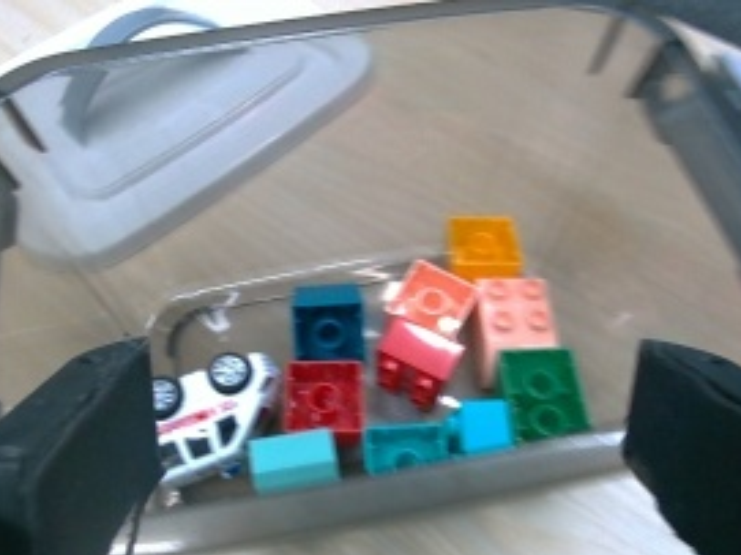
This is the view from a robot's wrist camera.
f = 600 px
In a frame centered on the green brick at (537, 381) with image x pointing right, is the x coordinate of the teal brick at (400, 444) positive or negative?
Negative.
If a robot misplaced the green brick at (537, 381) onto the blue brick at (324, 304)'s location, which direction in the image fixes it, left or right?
Right.
